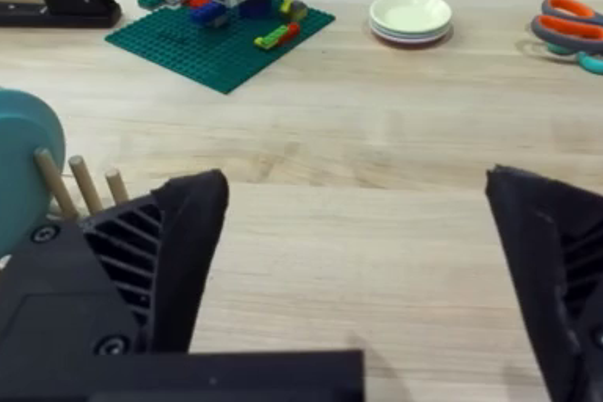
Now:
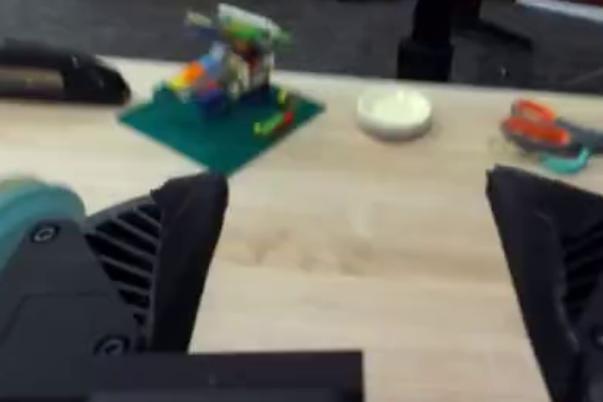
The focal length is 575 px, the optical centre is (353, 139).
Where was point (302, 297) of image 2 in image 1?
[313, 215]
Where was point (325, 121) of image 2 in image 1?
[334, 31]
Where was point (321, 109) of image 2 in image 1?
[328, 18]
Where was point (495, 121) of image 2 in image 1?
[523, 24]
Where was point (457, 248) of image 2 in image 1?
[487, 157]
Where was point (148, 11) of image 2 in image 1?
out of view
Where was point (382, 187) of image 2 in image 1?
[399, 97]
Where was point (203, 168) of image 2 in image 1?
[200, 85]
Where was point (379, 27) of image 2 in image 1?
out of view
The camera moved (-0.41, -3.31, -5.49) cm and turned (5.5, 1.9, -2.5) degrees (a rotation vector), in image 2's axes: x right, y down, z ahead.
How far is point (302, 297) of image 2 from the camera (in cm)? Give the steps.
In image 1: (313, 215)
Lens distortion: small
Without the rotation = (313, 215) rotated by (-5.5, -1.9, 2.5) degrees = (288, 270)
Parallax in y = 270 - 297 = -27 px
Pixels from centre = 270 - 139 = 131 px
Depth = (focal length * move down - pixels from centre * move ahead) / parallax = (575 * (-3.31) - 131 * (-5.49)) / (-27) = (-1903.25 - (-719.19)) / (-27) = -1184.06 / (-27) = 43.9 cm
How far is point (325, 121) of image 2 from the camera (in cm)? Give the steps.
In image 1: (334, 31)
Lens distortion: small
Without the rotation = (334, 31) rotated by (-5.5, -1.9, 2.5) degrees = (319, 86)
Parallax in y = 86 - 121 = -35 px
Pixels from centre = 86 - 139 = -53 px
Depth = (focal length * move down - pixels from centre * move ahead) / parallax = (575 * (-3.31) - (-53) * (-5.49)) / (-35) = (-1903.25 - 290.97) / (-35) = -2194.22 / (-35) = 62.7 cm
